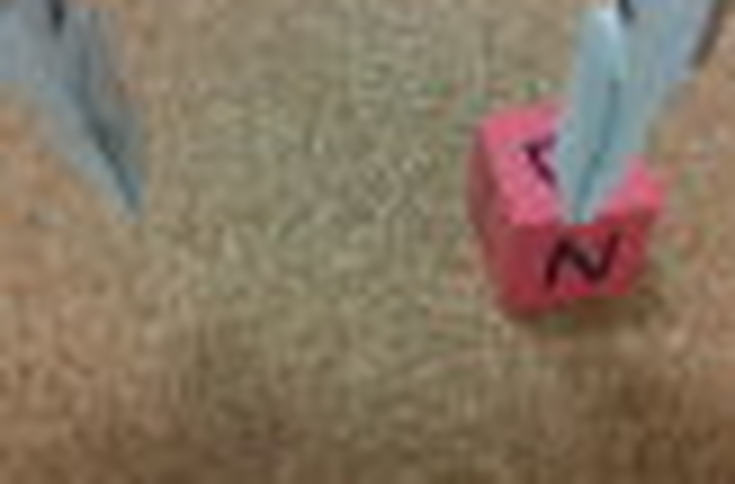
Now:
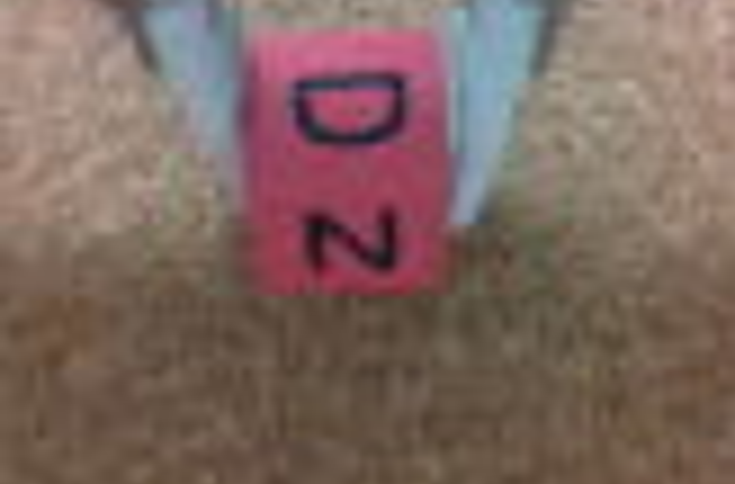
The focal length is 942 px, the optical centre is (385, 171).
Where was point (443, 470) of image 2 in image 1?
[641, 432]
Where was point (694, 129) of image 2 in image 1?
out of view
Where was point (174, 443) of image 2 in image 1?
[434, 423]
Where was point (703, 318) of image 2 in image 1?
out of view
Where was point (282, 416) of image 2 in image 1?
[511, 399]
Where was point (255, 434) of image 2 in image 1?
[493, 413]
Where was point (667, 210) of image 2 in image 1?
out of view
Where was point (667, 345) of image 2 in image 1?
out of view
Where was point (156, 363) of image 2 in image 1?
[407, 365]
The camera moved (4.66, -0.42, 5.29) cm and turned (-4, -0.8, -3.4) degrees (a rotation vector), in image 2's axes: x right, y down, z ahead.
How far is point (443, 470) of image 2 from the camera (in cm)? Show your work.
Same point in image 1: (641, 432)
Lens distortion: small
Without the rotation = (641, 432) rotated by (4, 0.8, 3.4) degrees = (637, 378)
Disparity in x = 637 − 443 = 194 px
Pixels from centre = 637 − 385 = 252 px
Depth = (focal length × move right − pixels from centre × move ahead) ÷ disparity = (942 × 4.66 − 252 × 5.29) ÷ 194 = (4389.72 − 1333.08) ÷ 194 = 3056.64 ÷ 194 = 15.8 cm
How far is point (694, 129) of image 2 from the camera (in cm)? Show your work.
Same point in image 1: out of view, so can't triangulate
Depth by eye ≈ 20.5 cm
